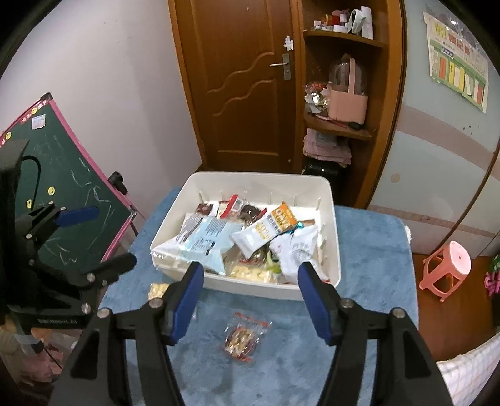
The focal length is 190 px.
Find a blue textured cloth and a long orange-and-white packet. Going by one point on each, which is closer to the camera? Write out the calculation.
Blue textured cloth: at (289, 371), depth ≈ 22.0 cm
Long orange-and-white packet: at (280, 220), depth ≈ 35.1 cm
Comparison: 22.0 < 35.1
Answer: blue textured cloth
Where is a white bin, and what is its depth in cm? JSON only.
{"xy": [308, 195], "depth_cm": 41.9}
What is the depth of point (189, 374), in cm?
22.2
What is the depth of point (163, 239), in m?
0.336
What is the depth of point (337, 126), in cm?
70.0
